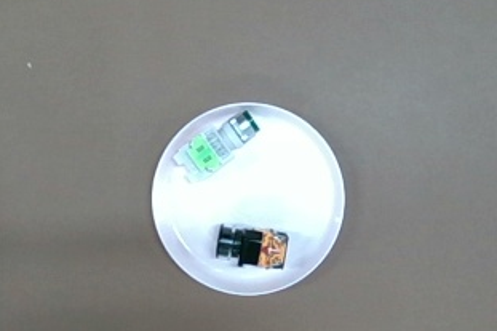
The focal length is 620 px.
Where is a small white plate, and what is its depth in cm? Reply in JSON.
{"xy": [282, 183], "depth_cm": 60.4}
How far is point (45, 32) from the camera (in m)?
0.599
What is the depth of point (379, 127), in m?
0.596
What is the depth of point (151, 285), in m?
0.624
